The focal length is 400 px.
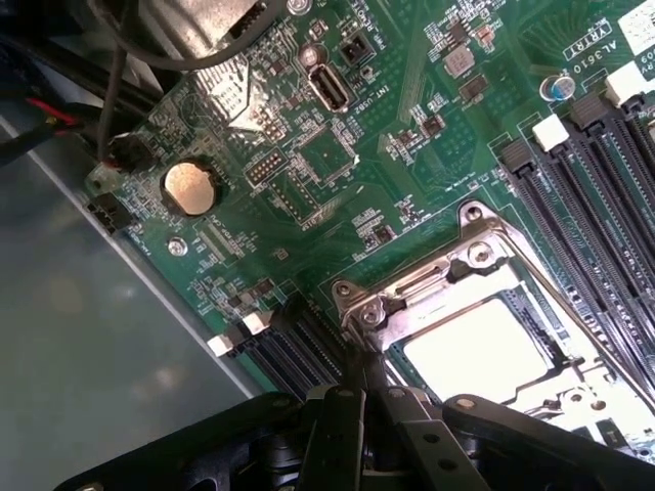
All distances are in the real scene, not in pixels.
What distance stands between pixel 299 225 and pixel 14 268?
102 mm

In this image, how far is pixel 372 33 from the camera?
122 millimetres

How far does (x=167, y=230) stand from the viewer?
0.163 m

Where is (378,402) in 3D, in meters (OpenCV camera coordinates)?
(0.014, 0.042, 0.110)

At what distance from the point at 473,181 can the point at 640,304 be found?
0.071 m

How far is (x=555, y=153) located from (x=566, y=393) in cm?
9.4

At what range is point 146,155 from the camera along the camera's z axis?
148 mm

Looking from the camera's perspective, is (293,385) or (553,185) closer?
(553,185)

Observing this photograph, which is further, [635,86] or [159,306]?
[159,306]

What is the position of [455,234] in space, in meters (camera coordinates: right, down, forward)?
(0.045, -0.005, 0.141)

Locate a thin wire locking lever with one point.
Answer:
(555, 291)

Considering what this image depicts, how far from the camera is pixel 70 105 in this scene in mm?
141

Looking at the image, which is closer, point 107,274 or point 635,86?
point 635,86

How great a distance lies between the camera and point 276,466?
10.0 cm

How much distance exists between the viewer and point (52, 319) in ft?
0.495

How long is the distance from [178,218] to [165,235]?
1.0 cm

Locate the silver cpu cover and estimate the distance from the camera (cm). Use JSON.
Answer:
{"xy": [430, 297], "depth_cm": 14.4}

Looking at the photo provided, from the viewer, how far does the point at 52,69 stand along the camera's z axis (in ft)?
0.483

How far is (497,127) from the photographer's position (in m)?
0.125

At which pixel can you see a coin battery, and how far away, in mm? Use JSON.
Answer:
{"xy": [190, 187], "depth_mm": 148}
